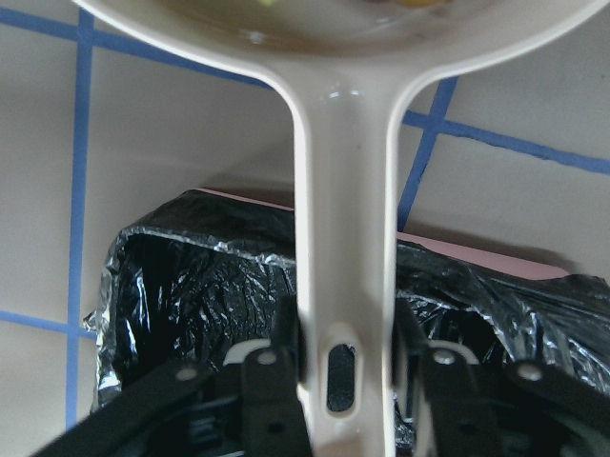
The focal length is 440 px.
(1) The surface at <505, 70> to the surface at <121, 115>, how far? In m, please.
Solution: 0.267 m
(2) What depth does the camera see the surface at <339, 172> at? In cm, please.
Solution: 13.1 cm
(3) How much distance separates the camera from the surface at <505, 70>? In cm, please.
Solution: 29.7 cm
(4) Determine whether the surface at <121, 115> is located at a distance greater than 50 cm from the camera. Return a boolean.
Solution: false
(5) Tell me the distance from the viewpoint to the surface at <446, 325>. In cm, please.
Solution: 33.4 cm
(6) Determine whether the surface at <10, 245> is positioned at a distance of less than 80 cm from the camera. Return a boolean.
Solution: true
